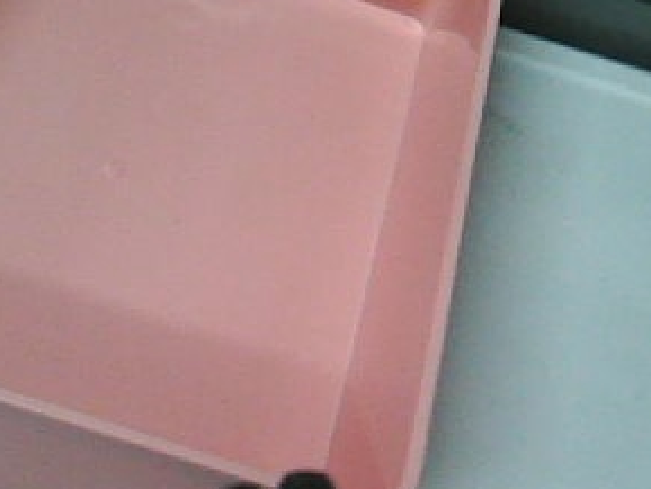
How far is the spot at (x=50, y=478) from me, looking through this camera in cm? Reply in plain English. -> Looks like 29.5 cm.
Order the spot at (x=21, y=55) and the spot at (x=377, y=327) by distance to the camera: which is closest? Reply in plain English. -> The spot at (x=377, y=327), I think.
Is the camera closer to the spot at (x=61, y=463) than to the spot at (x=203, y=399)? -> yes
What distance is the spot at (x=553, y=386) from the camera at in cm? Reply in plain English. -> Close to 43.4 cm.
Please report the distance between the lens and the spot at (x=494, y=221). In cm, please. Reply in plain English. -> It's 48.0 cm away.
